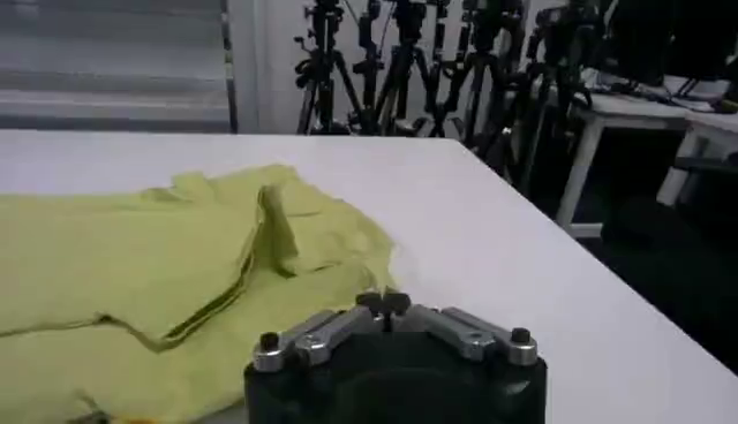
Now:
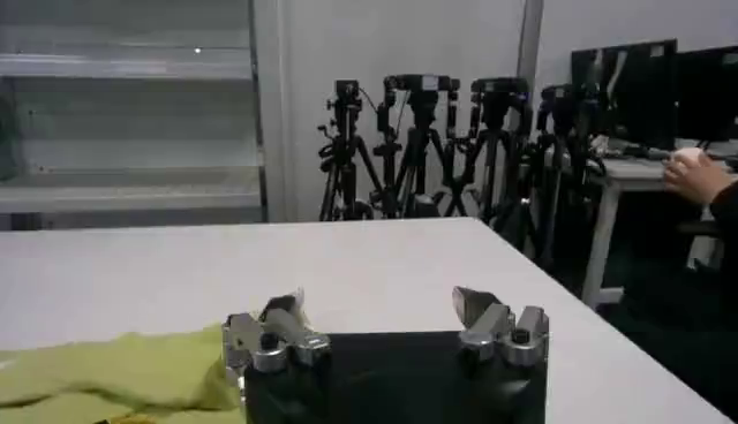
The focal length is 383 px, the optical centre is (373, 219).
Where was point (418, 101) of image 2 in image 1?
[404, 16]
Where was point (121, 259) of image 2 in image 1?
[68, 164]
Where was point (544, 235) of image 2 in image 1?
[523, 167]
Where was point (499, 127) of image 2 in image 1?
[489, 51]
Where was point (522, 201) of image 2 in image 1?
[505, 131]
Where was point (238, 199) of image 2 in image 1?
[205, 113]
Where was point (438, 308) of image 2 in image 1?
[410, 225]
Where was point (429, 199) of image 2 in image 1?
[410, 125]
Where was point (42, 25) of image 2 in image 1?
out of view
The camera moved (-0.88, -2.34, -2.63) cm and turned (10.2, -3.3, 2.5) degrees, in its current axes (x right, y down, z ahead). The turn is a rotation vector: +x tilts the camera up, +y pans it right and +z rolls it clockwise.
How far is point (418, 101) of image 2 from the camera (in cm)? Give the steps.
Same point in image 1: (404, 16)
Lens distortion: small
Without the rotation = (404, 16) rotated by (-10.2, 3.3, -2.5) degrees = (416, 94)
Parallax in y = 94 - 101 = -7 px, too small to triangulate
Estimated depth ≈ 128.4 cm
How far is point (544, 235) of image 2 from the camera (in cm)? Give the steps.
Same point in image 1: (523, 167)
Lens distortion: small
Without the rotation = (523, 167) rotated by (-10.2, 3.3, -2.5) degrees = (546, 228)
Parallax in y = 228 - 235 = -7 px, too small to triangulate
Estimated depth ≈ 135.0 cm
